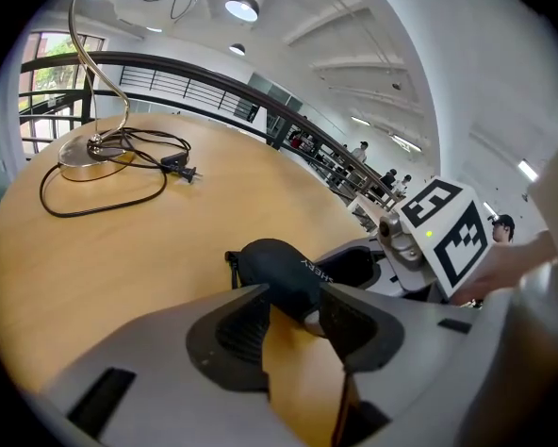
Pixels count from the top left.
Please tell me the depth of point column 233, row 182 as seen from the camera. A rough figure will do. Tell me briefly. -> Point column 233, row 182 appears at a camera distance of 0.30 m.
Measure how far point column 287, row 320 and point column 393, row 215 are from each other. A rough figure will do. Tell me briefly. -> Point column 393, row 215 lies at a distance from point column 287, row 320 of about 0.18 m.
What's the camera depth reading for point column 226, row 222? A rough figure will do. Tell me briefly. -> Measured from the camera, point column 226, row 222 is 0.22 m away.
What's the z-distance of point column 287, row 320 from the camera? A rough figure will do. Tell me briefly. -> Measured from the camera, point column 287, row 320 is 0.16 m away.
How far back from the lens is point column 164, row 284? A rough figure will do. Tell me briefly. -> From the lens, point column 164, row 284 is about 0.12 m away.
